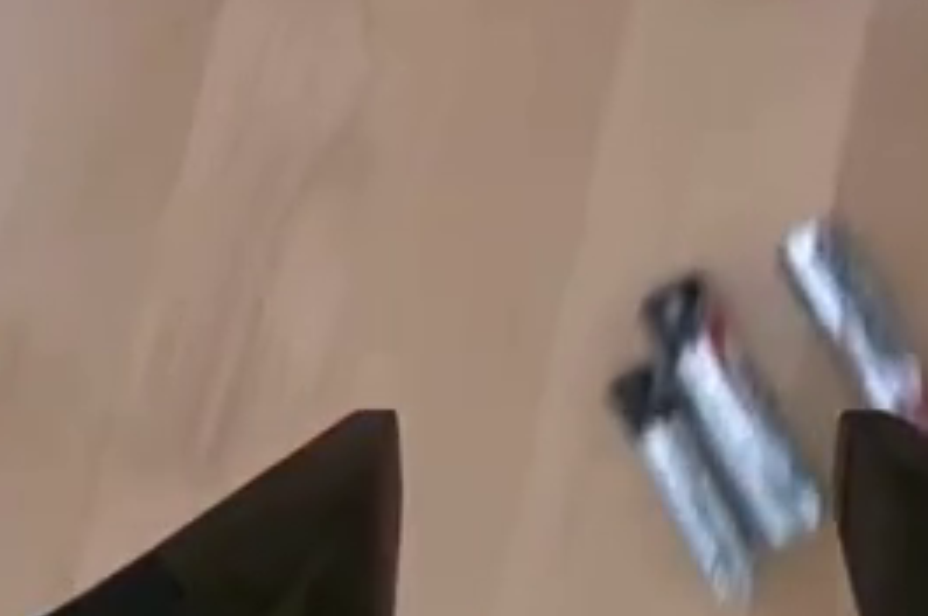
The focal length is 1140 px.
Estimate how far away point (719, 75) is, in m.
0.219
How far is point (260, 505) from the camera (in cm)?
8.2
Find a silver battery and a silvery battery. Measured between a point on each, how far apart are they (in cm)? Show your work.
Silver battery: pixel (835, 285), depth: about 20.4 cm
Silvery battery: pixel (719, 383), depth: about 20.1 cm
Offset in the image plane: about 2.7 cm
Depth offset = 20.4 - 20.1 = 0.3 cm
Total distance = sqrt(offset in the image plane^2 + depth offset^2) = sqrt(2.7^2 + 0.3^2) = 2.7 cm
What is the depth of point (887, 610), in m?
0.096
